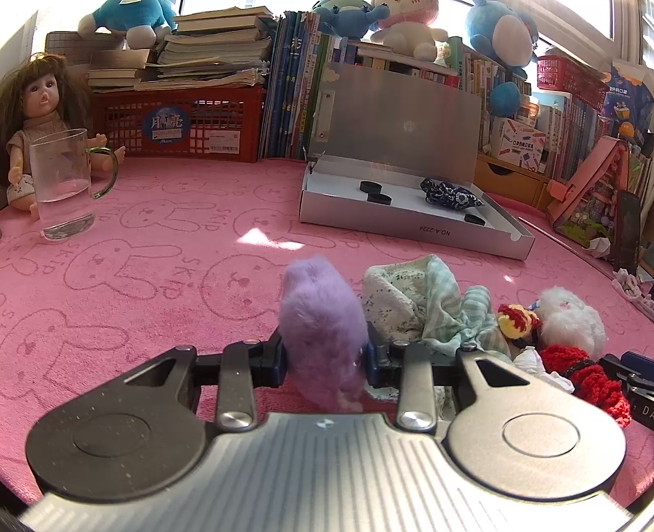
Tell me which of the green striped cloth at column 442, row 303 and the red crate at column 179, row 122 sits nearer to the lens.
The green striped cloth
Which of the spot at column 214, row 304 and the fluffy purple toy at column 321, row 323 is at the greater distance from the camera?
The spot at column 214, row 304
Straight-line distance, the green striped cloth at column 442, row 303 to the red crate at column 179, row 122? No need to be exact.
Roughly 556 millimeters
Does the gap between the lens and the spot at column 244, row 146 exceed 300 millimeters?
Yes
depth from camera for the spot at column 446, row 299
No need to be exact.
Roughly 153 millimeters
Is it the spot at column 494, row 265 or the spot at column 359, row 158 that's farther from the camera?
The spot at column 359, row 158
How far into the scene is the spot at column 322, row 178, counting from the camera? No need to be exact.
Roughly 486 millimeters
